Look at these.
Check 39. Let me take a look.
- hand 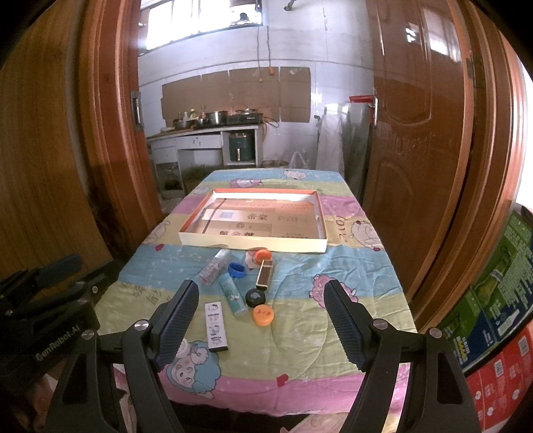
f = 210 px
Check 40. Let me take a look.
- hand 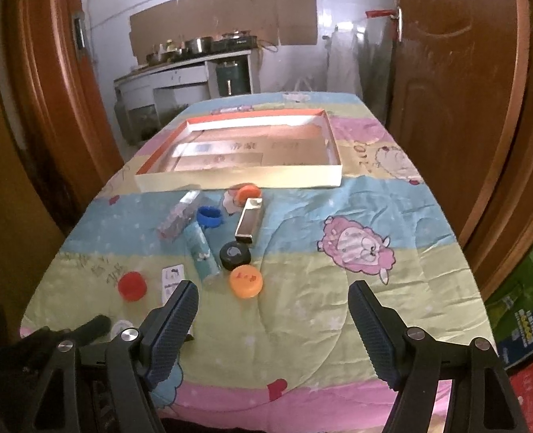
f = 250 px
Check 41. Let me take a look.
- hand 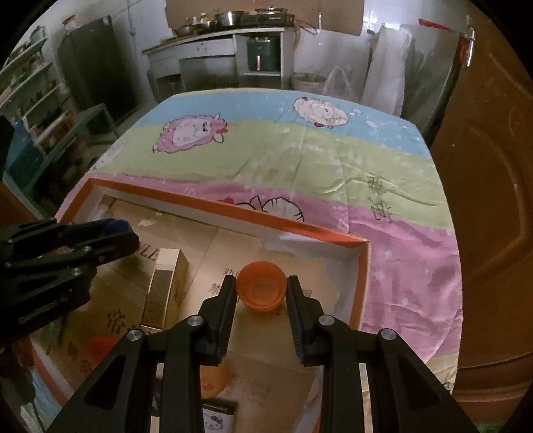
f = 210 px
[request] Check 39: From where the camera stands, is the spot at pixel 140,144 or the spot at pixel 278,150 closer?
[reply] spot at pixel 140,144
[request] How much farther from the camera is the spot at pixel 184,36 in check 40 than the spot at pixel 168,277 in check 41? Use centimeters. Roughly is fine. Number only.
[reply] 163
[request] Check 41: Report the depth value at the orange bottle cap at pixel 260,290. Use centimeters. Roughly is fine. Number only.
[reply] 12
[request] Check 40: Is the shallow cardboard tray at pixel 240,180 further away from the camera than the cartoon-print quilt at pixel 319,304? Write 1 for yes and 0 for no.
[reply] 1
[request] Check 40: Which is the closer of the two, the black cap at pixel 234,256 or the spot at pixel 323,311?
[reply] spot at pixel 323,311
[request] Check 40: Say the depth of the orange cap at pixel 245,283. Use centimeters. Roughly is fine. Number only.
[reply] 21
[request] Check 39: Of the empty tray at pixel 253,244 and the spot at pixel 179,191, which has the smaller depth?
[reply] empty tray at pixel 253,244
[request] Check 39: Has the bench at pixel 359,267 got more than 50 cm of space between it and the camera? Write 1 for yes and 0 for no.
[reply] 0
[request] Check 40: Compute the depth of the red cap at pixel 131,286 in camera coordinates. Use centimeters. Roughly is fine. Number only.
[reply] 21
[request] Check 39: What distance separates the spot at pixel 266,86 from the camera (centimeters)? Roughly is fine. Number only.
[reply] 186
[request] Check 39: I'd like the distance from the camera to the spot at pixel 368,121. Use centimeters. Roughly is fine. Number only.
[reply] 118
